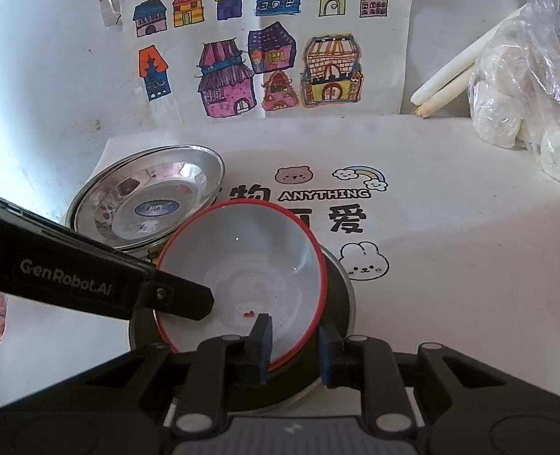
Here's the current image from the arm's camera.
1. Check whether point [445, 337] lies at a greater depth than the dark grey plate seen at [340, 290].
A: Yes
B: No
A
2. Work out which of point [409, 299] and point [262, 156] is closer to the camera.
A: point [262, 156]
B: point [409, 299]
B
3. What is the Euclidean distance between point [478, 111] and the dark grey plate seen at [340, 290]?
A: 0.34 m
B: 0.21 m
A
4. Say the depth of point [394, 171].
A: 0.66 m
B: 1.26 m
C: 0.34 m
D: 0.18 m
C
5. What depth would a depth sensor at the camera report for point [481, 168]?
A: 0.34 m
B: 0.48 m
A
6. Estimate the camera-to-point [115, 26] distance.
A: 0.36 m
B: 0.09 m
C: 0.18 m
A
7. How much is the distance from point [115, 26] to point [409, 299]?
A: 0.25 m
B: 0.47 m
B
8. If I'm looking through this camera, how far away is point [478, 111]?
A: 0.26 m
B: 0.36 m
B
